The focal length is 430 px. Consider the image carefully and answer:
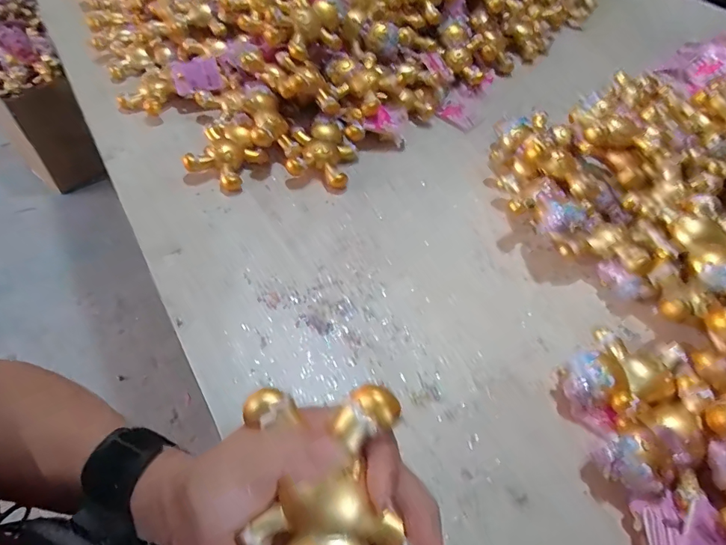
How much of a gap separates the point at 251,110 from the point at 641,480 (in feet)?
1.706

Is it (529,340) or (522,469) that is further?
(529,340)

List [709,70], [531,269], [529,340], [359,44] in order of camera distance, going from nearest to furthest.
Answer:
[529,340] → [531,269] → [359,44] → [709,70]

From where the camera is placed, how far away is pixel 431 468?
1.135 ft

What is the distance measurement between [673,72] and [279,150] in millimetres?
685

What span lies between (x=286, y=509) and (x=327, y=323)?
222 mm

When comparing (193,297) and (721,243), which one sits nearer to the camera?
(193,297)

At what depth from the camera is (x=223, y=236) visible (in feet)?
1.522

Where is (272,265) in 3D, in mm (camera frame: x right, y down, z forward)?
(-96, -8, 445)

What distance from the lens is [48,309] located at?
4.011ft

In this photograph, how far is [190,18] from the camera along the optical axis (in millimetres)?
611

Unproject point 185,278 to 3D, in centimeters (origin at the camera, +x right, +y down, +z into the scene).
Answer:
(-18.1, 0.6, 42.4)

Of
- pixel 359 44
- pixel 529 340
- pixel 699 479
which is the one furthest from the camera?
pixel 359 44

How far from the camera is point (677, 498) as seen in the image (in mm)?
344

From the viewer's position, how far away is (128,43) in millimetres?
628

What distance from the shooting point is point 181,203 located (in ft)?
1.590

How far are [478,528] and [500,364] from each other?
13.9 centimetres

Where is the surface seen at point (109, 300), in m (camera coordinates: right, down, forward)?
(-0.774, 0.085, 1.242)

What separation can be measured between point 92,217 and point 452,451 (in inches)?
55.87

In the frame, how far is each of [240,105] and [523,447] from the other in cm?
47.9

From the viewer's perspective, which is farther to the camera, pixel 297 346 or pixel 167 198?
pixel 167 198

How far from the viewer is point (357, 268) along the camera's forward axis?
0.457m

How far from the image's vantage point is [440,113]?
637 mm
